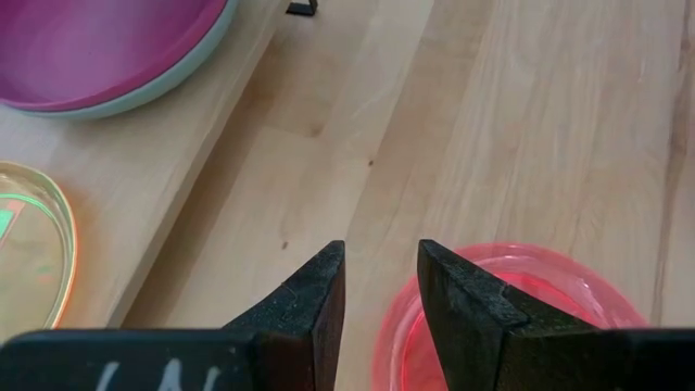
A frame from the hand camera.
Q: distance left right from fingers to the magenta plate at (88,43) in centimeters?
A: Left by 19.2cm.
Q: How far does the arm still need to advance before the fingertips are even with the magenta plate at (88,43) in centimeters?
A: Approximately 16.6cm.
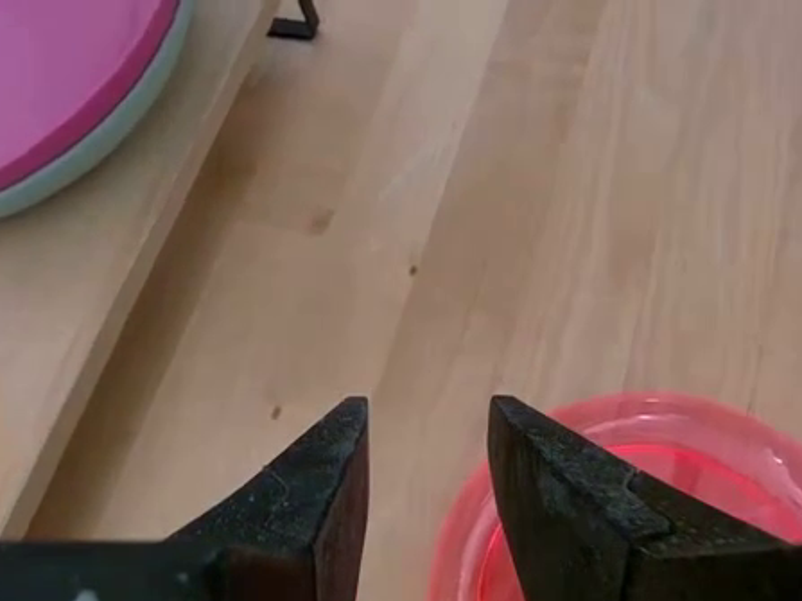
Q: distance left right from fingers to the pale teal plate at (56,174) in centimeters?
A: Left by 12.6cm.
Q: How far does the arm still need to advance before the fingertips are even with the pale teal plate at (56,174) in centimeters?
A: Approximately 11.7cm.
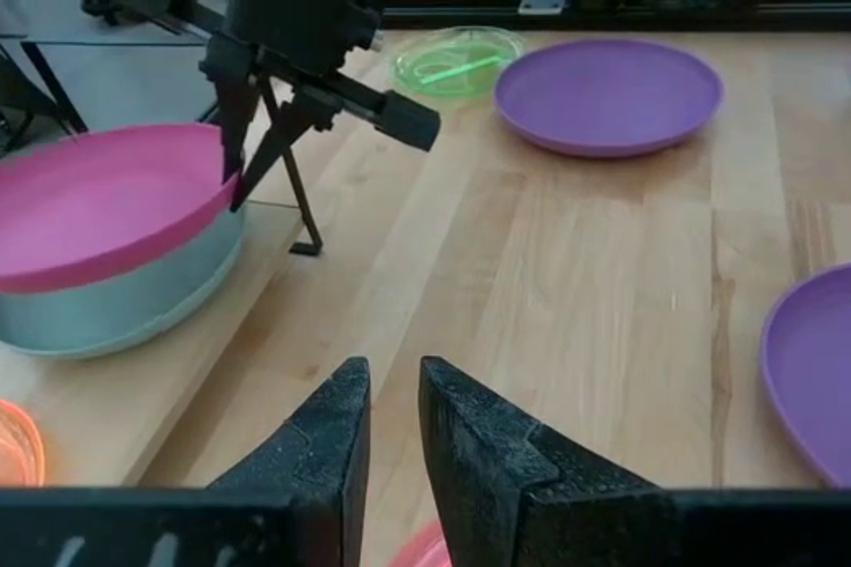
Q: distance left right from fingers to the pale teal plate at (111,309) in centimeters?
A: Left by 17.2cm.
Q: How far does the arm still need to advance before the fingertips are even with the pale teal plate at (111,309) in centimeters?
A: Approximately 23.5cm.
